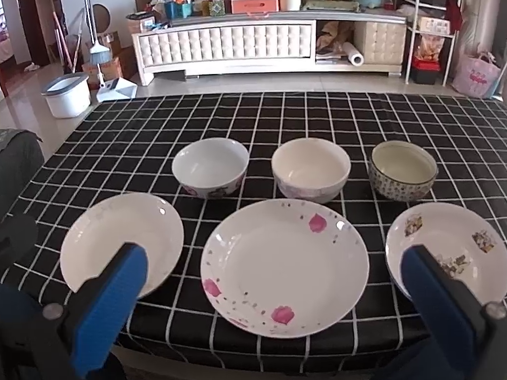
Once the photo is flipped top to bottom, which side of the frame holds the white bin located at [68, 98], right or left?
Left.
Suppose a robot drags the white bin located at [68, 98] a little to the left. Relative to the image, is that away from the centre or toward the centre?
Away from the centre.
If held right in front of the wrist camera, which would block less of the view, the white bin located at [68, 98] or the large white bowl located at [310, 167]?
The large white bowl.
Would a sticker reading 'bigger of the pair' be misplaced if it went on the large white bowl located at [310, 167] rather than the white bin located at [68, 98]?
Yes.
What sign is the patterned bowl located at [403, 171]'s horizontal offset from centre if rightward counts as positive, negative or positive?
Positive.
